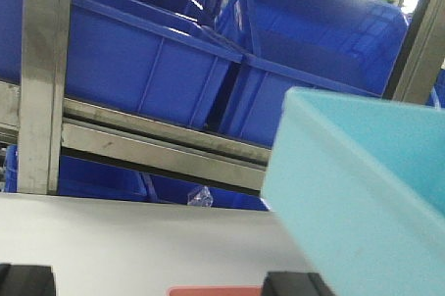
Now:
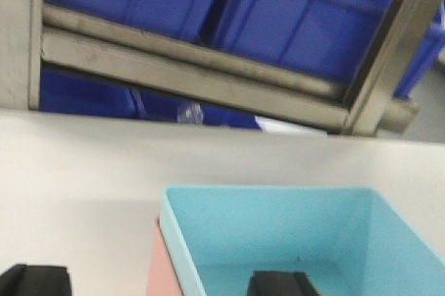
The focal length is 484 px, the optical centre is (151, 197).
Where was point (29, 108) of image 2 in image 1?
[48, 192]
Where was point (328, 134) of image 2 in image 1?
hidden
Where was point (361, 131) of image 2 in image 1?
hidden
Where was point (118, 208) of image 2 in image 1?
[132, 285]
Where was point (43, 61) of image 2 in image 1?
[62, 148]
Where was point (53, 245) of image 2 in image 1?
out of view
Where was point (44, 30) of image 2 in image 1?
[64, 120]
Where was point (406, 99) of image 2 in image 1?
hidden
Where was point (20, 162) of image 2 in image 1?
[38, 241]
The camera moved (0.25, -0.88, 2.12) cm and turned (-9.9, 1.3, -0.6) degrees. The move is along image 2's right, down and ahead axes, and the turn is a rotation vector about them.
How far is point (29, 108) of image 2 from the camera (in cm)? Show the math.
In image 1: (48, 192)
Lens distortion: small
Corrected for the turn = (48, 192) rotated by (9.9, -1.3, 0.6) degrees = (35, 106)
Shift in x = 35 − 29 = 6 px, too small to triangulate
Depth ≈ 71.6 cm
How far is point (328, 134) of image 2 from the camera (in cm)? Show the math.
In image 1: hidden, so can't triangulate
Depth ≈ 91.3 cm
